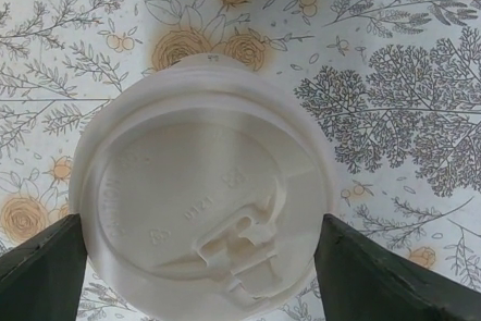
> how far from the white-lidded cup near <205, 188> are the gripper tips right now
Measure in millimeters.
around 15 mm
